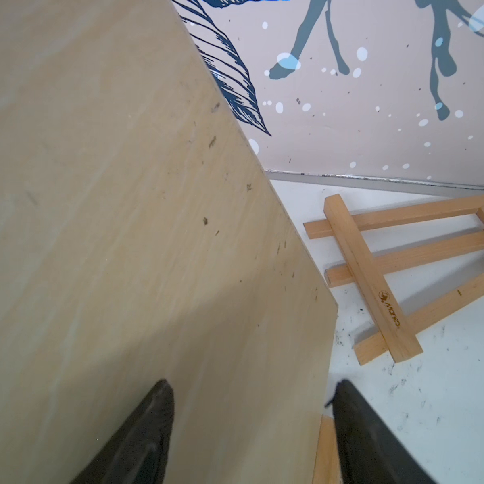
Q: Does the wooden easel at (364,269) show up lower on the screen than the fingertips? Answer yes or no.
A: No.
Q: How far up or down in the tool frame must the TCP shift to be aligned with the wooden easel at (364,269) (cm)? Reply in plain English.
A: The up/down offset of the wooden easel at (364,269) from the tool axis, in the tool frame, is 7.3 centimeters down.
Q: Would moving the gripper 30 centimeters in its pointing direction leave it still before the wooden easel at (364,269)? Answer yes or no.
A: no
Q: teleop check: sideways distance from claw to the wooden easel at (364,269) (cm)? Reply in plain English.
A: The side offset from the fingertips to the wooden easel at (364,269) works out to 12.0 centimeters right.
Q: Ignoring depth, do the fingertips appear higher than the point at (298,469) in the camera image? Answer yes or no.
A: Yes.
